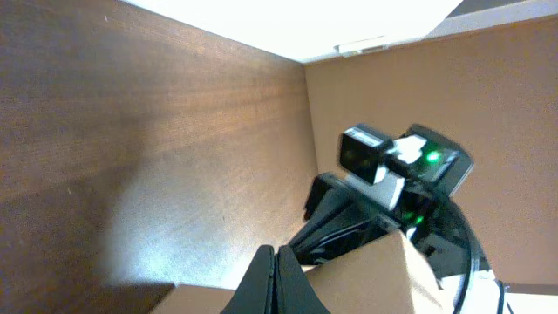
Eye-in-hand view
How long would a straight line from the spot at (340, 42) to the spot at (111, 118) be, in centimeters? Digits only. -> 54.6
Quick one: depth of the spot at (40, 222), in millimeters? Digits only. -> 186
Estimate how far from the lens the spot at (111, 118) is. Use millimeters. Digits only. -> 243
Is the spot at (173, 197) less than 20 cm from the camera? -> nope
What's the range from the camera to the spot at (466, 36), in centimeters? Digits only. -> 77.7
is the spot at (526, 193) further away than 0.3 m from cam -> yep
